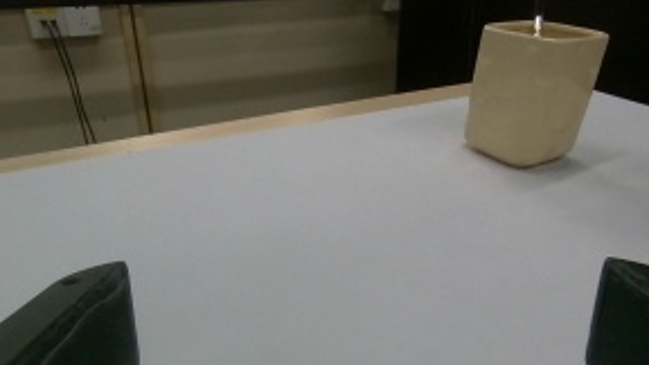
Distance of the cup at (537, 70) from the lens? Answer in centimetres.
38.4 cm

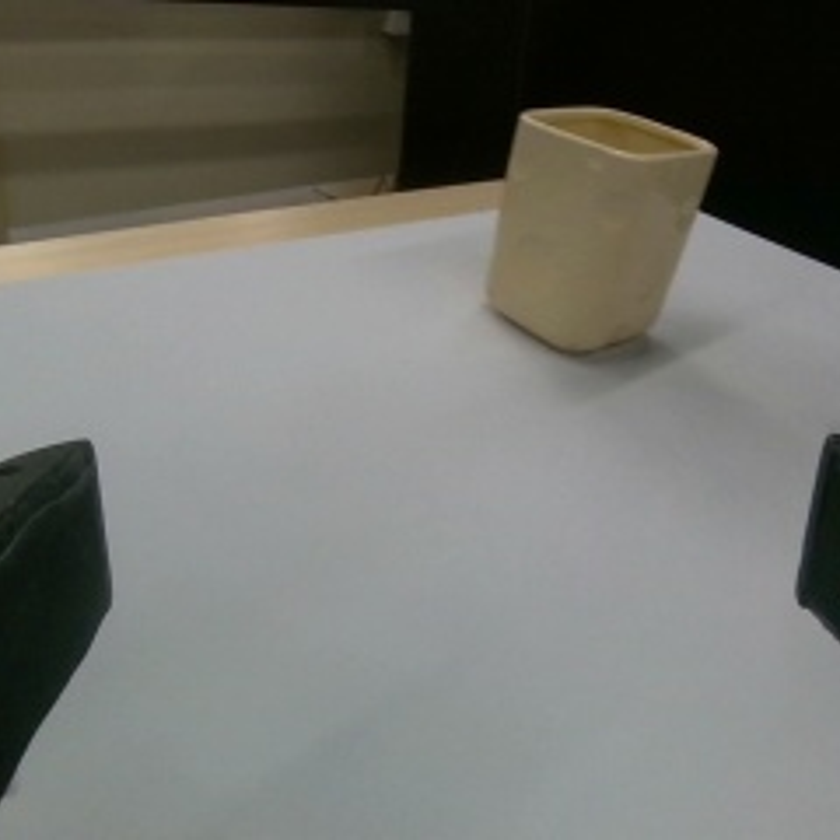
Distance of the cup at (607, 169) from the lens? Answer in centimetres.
35.0 cm

